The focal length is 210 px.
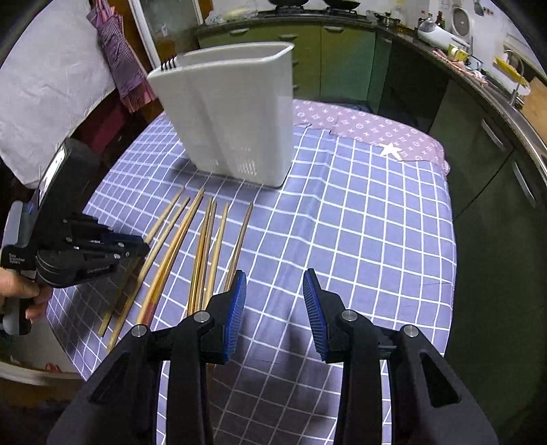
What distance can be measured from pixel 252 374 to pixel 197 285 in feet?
0.34

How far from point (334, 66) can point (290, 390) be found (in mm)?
1749

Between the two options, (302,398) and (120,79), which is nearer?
(302,398)

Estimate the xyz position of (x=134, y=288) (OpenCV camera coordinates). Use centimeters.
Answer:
(-16.6, 7.5, 20.8)

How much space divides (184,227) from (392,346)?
238mm

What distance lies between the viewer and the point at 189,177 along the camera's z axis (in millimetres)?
280

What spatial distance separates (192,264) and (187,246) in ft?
0.07

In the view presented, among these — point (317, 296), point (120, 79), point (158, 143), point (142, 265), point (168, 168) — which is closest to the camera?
point (317, 296)

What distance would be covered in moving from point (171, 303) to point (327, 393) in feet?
0.60

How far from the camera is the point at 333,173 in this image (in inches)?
10.10

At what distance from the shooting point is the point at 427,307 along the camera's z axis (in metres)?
0.17

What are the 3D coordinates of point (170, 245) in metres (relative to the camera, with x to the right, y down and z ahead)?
(-0.120, 0.023, 0.228)

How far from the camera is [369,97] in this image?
52.62 inches

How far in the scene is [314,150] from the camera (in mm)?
278

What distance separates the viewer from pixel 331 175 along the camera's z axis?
0.839 ft

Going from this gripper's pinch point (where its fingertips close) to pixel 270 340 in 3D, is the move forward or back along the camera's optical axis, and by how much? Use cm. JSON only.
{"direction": "forward", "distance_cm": 4.4}

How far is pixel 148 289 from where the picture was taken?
0.21 meters

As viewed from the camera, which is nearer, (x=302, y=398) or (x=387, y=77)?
(x=302, y=398)

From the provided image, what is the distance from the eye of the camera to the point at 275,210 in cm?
23.9

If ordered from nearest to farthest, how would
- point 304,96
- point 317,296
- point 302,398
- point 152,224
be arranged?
1. point 317,296
2. point 302,398
3. point 152,224
4. point 304,96

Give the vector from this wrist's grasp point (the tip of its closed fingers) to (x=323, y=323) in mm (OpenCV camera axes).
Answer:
(20, 3, -52)

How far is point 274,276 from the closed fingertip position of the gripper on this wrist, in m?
0.07

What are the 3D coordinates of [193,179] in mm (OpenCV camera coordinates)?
(-110, -65, 278)

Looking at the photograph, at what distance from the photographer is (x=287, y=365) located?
16.1cm

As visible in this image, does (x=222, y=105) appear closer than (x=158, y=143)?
Yes

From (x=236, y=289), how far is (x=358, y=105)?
1.87 m

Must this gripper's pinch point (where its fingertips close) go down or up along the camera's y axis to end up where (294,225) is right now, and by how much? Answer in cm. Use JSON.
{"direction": "up", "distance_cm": 3.8}
